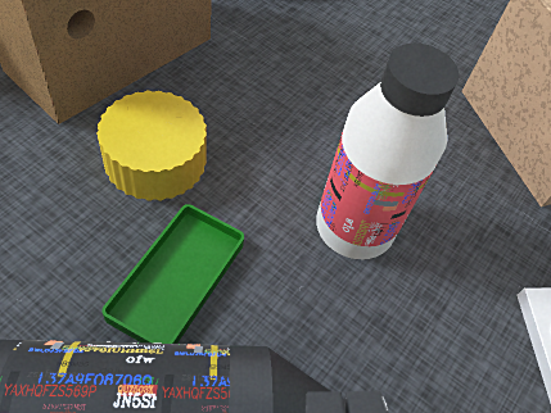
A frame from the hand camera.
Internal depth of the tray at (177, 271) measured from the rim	0.008 metres
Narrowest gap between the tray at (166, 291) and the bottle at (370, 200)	0.045 metres
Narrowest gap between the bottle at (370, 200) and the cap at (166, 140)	0.072 metres
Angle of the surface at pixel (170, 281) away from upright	90 deg
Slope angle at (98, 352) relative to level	44 deg
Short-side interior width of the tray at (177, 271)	0.036 metres
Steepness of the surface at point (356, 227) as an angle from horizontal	90 deg
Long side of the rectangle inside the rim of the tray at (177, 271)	0.074 metres
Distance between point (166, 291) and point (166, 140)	0.084 metres
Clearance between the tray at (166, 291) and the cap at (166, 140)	0.013 metres
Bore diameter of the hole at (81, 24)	0.018 metres
